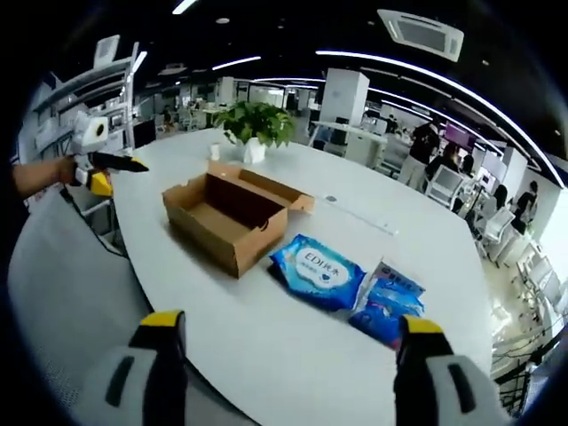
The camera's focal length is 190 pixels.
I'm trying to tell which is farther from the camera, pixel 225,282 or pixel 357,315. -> pixel 225,282
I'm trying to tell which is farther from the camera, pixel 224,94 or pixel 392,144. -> pixel 224,94
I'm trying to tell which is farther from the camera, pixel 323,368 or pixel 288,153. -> pixel 288,153
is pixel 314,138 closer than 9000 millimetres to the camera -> yes
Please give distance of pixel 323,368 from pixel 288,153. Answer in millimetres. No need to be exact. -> 1048
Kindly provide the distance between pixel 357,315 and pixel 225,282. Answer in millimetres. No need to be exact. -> 245
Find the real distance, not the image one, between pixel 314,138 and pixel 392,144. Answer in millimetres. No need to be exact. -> 1990
